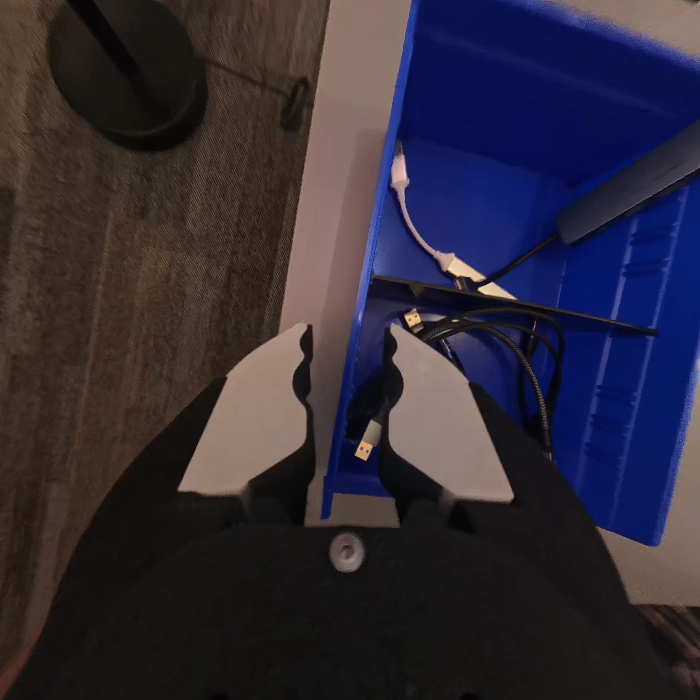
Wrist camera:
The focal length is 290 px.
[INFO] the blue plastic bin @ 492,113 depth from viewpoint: 21 cm.
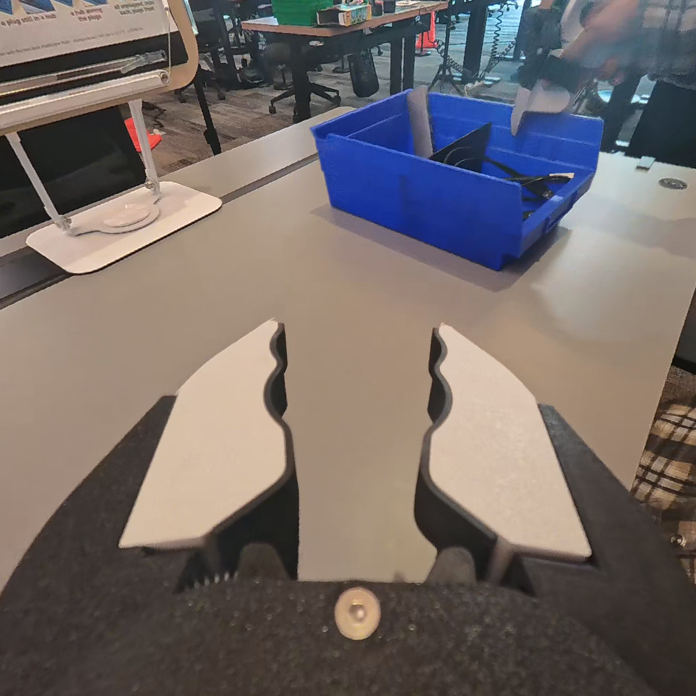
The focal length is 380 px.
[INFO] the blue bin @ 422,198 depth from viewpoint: 42 cm.
